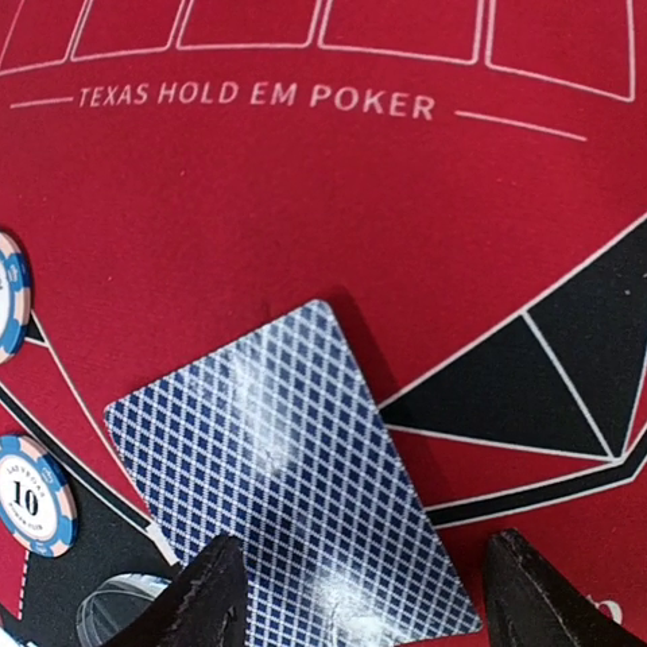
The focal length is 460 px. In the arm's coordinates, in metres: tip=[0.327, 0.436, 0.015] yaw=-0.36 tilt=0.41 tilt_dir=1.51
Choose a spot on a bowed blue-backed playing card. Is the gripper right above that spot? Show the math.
Bowed blue-backed playing card: at (258, 444)
Going straight down, the gripper lands at: (364, 556)
Gap right in the picture ≈ -0.022 m
Gap up in the picture ≈ 0.027 m
Picture right, in the arm's axes = (cos(yaw), sin(yaw)) = (cos(-0.36), sin(-0.36)) = (0.936, -0.352)
Picture up, in the arm's axes = (-sin(yaw), cos(yaw)) = (0.352, 0.936)
Move = gap right × picture right + gap up × picture up = -0.022 × (0.936, -0.352) + 0.027 × (0.352, 0.936) = (-0.011, 0.033) m
Target = tip + move = (0.327, 0.436) + (-0.011, 0.033) = (0.316, 0.469) m
Length of the move = √((-0.011)² + 0.033²) = 0.035 m
Lined up (within 0.02 m)? 0.035 ≥ 0.02, so no
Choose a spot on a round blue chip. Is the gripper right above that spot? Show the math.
Round blue chip: at (27, 485)
Going straight down, the gripper lands at: (364, 556)
Gap right in the picture ≈ -0.100 m
Gap up in the picture ≈ 0.006 m
Picture right, in the arm's axes = (cos(yaw), sin(yaw)) = (cos(-0.36), sin(-0.36)) = (0.936, -0.352)
Picture up, in the arm's axes = (-sin(yaw), cos(yaw)) = (0.352, 0.936)
Move = gap right × picture right + gap up × picture up = -0.100 × (0.936, -0.352) + 0.006 × (0.352, 0.936) = (-0.091, 0.041) m
Target = tip + move = (0.327, 0.436) + (-0.091, 0.041) = (0.236, 0.477) m
Length of the move = √((-0.091)² + 0.041²) = 0.100 m
Lined up (within 0.02 m)? 0.100 ≥ 0.02, so no
